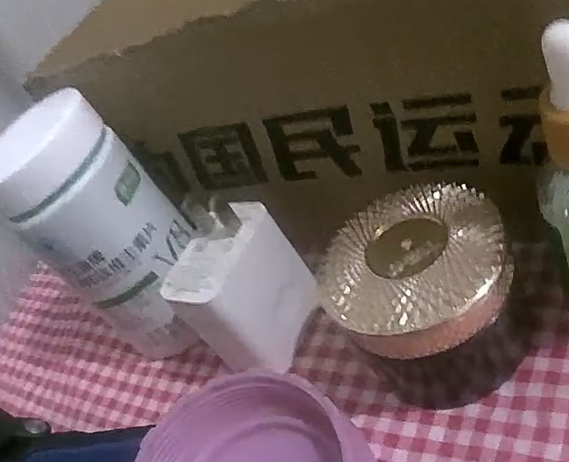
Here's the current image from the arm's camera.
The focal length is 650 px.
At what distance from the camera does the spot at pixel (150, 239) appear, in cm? It's about 23.5 centimeters away.
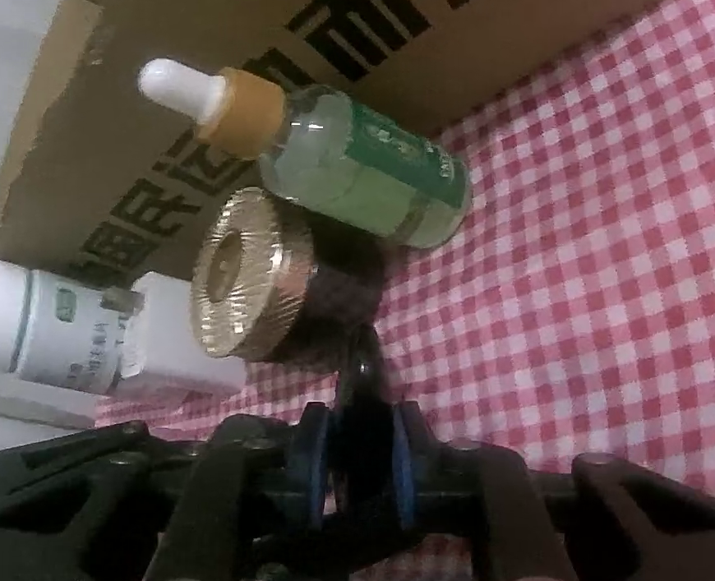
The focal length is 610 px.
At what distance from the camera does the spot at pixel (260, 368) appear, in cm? It's about 24.5 centimeters away.
